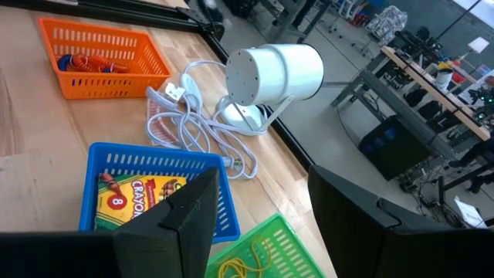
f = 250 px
To grasp the white cylinder near (275, 72), the gripper must open about 10 cm.
